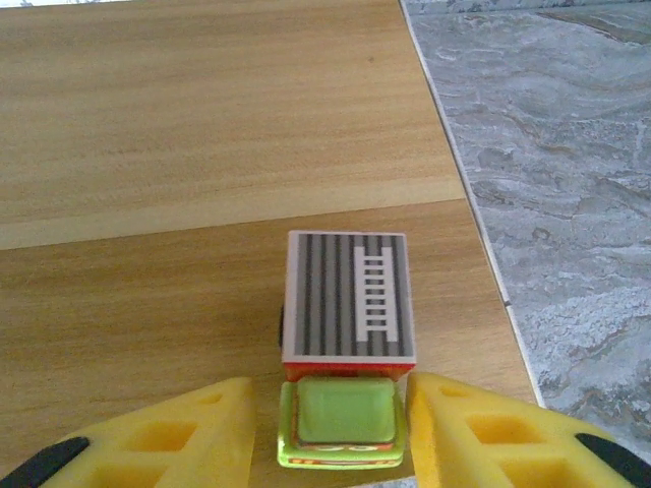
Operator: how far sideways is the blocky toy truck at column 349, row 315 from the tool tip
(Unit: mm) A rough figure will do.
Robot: 3 mm right
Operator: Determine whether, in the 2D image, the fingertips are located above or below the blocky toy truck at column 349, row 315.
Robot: Below
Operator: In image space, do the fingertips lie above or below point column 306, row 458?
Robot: Above
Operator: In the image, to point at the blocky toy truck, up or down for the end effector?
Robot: Up
